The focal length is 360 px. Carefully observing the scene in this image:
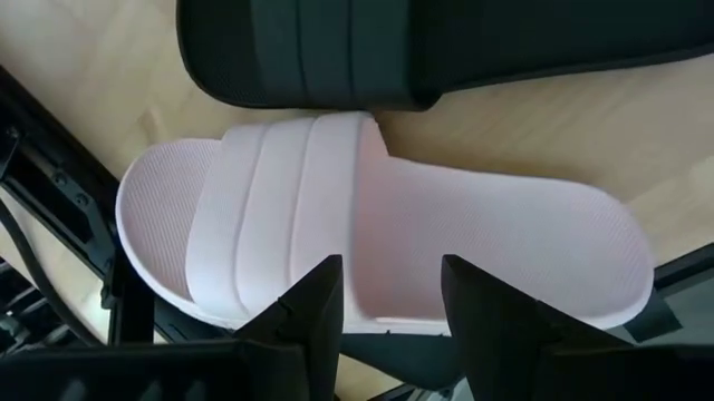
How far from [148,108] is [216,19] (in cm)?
9.8

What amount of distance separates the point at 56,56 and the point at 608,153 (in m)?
0.34

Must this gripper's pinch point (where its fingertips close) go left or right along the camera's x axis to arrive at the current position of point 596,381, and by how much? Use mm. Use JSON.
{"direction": "right", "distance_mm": 21}

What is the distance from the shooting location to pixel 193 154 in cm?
18.3

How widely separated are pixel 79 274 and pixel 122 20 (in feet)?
0.68

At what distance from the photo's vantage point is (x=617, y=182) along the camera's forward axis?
187 millimetres

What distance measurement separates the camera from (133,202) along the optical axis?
167 millimetres

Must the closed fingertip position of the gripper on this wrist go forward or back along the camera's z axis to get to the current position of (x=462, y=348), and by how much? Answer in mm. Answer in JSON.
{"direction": "back", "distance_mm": 20}

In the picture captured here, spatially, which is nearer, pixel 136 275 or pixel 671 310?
pixel 671 310

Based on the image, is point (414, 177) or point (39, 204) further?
point (39, 204)

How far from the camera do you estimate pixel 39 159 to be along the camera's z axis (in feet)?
0.81

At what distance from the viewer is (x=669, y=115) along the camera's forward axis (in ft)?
0.56

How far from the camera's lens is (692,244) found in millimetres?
186

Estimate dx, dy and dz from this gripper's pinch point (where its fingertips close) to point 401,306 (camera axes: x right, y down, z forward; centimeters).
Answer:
(0.5, 1.8, 2.2)

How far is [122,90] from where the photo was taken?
0.23 m

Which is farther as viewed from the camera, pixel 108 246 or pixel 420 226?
pixel 108 246

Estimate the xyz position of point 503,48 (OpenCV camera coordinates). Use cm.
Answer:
(5.9, -6.4, 14.7)

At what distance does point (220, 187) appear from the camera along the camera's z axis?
0.16 meters

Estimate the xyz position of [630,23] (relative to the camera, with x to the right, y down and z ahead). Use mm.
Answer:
(103, -68, 135)

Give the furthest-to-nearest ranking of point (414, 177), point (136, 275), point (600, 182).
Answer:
point (136, 275), point (600, 182), point (414, 177)

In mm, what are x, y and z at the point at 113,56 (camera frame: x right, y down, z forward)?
(-156, -94, 226)

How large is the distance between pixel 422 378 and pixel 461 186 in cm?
14.1

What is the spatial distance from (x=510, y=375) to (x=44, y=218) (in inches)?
12.85

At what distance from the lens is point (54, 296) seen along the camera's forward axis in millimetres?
316

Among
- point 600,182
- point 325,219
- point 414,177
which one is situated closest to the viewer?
point 325,219

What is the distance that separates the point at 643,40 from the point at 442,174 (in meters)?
0.09

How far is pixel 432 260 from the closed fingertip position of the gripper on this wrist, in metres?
0.04
